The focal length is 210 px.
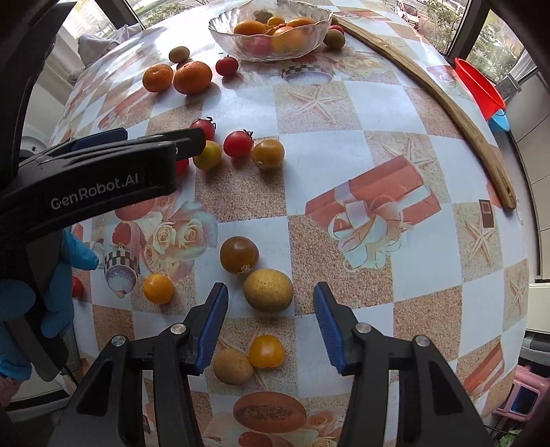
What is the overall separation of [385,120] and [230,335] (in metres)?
0.203

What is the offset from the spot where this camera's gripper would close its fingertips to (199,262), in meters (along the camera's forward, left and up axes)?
(0.010, 0.049, 0.018)

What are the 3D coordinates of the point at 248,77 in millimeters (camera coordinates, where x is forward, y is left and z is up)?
(164, 20, 154)

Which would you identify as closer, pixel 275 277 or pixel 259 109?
pixel 275 277

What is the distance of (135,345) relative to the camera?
6.1cm

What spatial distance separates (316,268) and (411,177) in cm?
10.0

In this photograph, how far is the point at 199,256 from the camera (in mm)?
139

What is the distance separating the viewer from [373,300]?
11.9 centimetres

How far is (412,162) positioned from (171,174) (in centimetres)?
16.2

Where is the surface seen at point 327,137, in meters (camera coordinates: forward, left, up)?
(0.142, -0.043, 0.072)

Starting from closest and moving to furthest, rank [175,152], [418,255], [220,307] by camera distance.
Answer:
1. [175,152]
2. [220,307]
3. [418,255]

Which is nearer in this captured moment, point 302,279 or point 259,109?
point 302,279

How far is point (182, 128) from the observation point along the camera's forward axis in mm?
162

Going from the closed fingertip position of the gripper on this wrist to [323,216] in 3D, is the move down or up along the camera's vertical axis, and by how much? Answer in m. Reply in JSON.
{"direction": "up", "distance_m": 0.048}

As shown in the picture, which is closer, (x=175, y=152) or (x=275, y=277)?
(x=175, y=152)

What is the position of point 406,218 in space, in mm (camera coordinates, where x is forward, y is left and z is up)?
(124, -94, 11)

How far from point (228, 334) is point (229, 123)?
0.161 metres

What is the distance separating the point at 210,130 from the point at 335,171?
97 millimetres

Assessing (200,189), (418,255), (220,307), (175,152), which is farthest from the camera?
(200,189)

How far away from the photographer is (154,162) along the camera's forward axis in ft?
0.209

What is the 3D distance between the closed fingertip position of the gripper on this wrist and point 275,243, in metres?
0.032

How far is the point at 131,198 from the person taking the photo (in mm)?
63

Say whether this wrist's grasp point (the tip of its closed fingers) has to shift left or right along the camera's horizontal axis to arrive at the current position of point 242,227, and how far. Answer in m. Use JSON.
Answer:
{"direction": "left", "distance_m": 0.019}

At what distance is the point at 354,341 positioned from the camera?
6.5 centimetres

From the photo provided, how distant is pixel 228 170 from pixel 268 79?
0.104 m

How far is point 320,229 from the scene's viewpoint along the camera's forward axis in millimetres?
131

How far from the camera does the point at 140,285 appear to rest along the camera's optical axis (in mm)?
143
